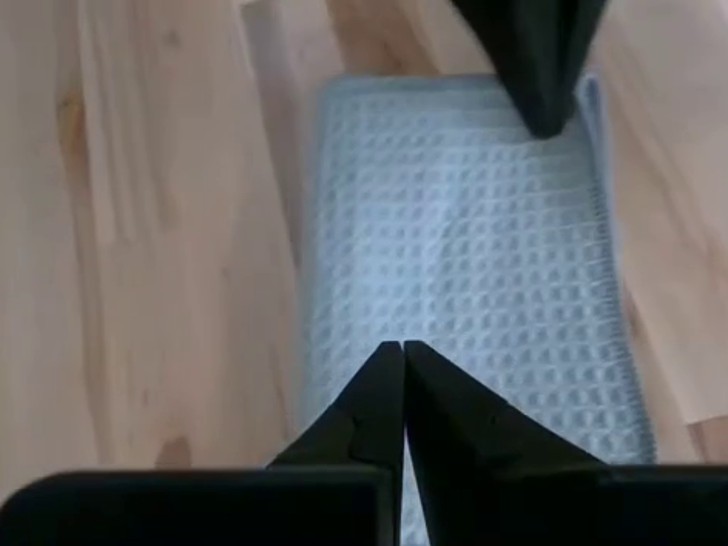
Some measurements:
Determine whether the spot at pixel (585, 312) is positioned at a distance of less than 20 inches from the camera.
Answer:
yes
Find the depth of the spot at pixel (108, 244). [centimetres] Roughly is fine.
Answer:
I'd estimate 22 centimetres.
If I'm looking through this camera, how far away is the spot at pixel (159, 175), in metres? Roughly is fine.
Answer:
0.23 metres or so.
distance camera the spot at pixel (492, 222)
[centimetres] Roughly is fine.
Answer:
About 21 centimetres.
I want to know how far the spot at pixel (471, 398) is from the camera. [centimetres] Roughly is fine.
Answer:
Roughly 8 centimetres from the viewpoint.
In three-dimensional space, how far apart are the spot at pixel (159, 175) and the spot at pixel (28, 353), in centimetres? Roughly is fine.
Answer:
I'd say 10 centimetres.
